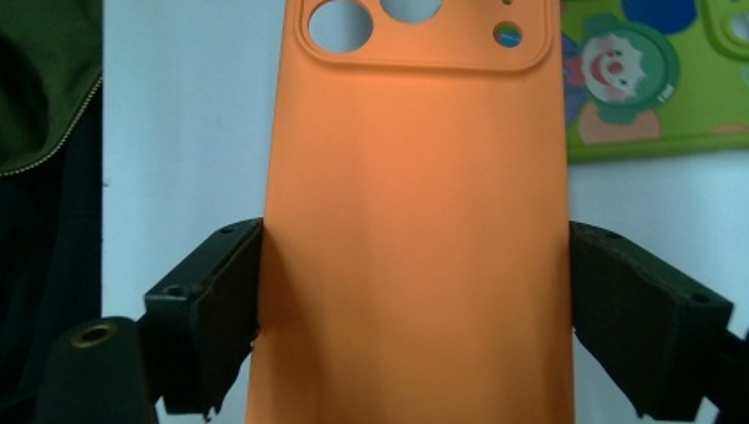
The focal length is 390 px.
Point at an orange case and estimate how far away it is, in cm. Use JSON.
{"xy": [417, 325], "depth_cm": 7.8}
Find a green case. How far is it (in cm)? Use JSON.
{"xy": [656, 52], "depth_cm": 15.3}
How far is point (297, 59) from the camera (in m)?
0.088
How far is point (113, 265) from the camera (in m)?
0.165
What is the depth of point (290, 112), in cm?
8.6
